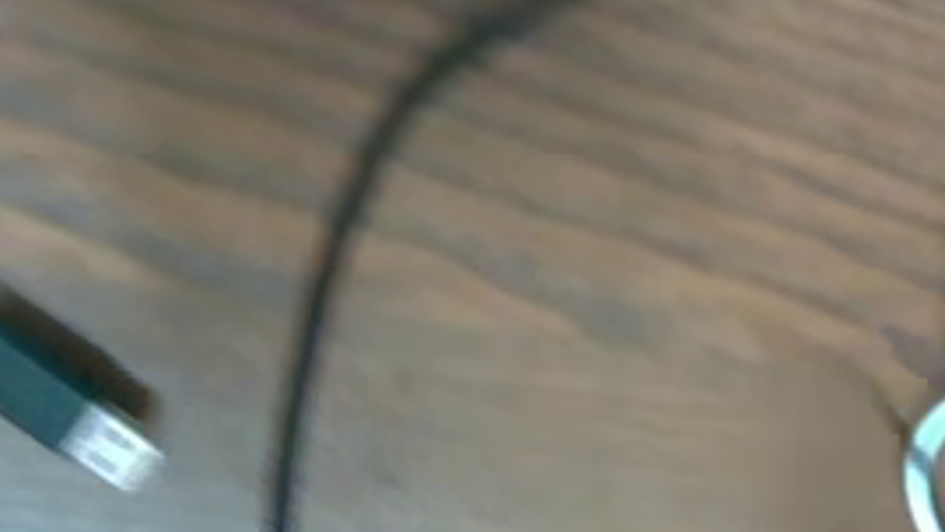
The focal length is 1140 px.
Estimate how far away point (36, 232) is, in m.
0.215
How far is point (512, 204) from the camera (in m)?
0.244
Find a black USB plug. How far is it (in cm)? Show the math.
Pixel: (33, 369)
Opposite edges: (25, 428), (87, 339)
Size in the image = sqrt((87 - 25)^2 + (428 - 339)^2) = 108 px
Real size ≈ 2.0 cm
Distance = focal length * real size / size in the image = 1140 * 2.0 / 108 = 21.1 cm
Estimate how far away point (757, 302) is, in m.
0.262
